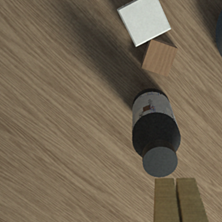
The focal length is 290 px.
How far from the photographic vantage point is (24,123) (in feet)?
1.279

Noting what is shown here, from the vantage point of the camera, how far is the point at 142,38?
11.77 inches

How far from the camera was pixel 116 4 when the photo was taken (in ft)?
1.075

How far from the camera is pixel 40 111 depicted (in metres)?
0.382

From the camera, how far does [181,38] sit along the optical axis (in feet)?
1.099

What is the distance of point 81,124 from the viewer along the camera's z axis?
385 mm

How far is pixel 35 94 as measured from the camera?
1.228 feet

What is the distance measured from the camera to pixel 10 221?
45.0cm
